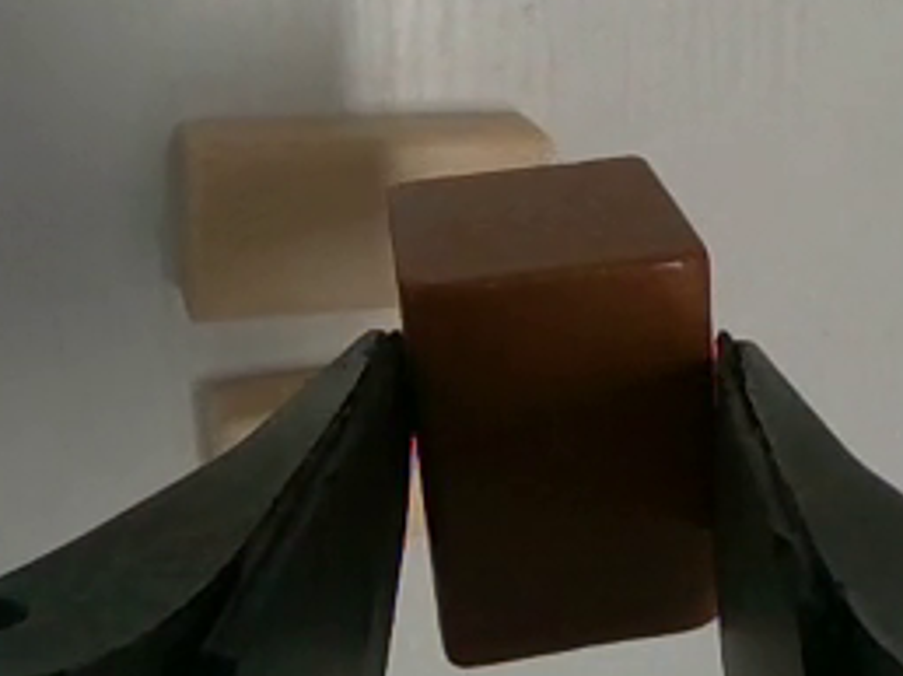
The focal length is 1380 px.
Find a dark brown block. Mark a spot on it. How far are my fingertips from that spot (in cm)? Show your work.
Where the fingertips would meet: at (562, 363), depth ≈ 14.9 cm
Dark brown block: at (554, 278), depth ≈ 13.1 cm
Forward = object depth − fingertip depth = 13.1 − 14.9 = -1.8 cm
Right of the fingertips ≈ 0.0 cm
Down from the fingertips ≈ -1.0 cm
Straight-line distance = √(forward² + right² + down²) = √((-1.8)² + 0.0² + (-1.0)²) = 2.1 cm
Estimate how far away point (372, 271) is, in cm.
22.5
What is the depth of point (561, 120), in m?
0.246
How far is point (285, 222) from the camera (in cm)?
21.7
